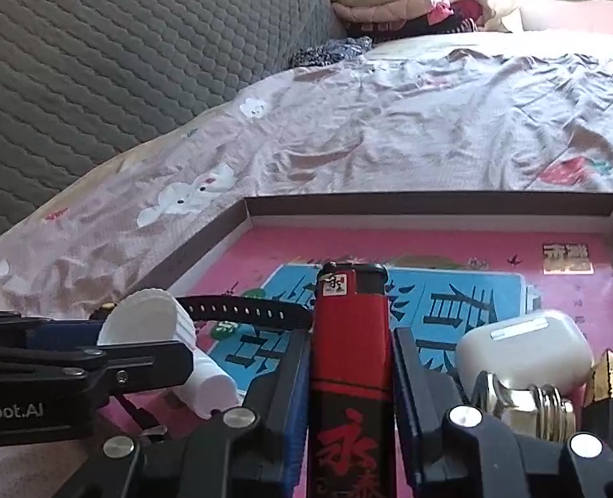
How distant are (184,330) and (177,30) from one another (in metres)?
1.046

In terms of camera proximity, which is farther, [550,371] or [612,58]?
[612,58]

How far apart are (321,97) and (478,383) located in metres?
0.663

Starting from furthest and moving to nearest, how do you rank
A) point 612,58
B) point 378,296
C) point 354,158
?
point 612,58 → point 354,158 → point 378,296

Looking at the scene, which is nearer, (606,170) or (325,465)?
(325,465)

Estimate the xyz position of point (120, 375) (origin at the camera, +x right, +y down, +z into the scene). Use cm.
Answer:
(-6.7, 4.5, 12.7)

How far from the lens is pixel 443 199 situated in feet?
0.869

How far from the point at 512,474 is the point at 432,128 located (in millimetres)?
453

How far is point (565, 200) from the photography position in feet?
0.731

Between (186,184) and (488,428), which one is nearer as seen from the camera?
(488,428)

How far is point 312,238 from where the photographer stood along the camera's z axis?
311 millimetres

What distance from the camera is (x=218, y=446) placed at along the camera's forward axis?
0.234 ft

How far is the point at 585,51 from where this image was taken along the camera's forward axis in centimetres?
69.9

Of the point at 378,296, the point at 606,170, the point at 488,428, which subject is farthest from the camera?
the point at 606,170

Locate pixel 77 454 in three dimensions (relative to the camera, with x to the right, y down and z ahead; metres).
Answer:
(-0.132, 0.114, 0.177)

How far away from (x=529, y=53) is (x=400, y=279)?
0.843m

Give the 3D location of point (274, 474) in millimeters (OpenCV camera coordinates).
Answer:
(-7, 44, 69)

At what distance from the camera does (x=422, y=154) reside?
0.402m

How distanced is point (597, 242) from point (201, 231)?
287 millimetres

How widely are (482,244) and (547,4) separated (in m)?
2.722

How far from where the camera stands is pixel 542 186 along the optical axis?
297 mm

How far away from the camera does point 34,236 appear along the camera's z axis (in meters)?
0.461

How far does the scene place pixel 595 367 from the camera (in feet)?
0.400
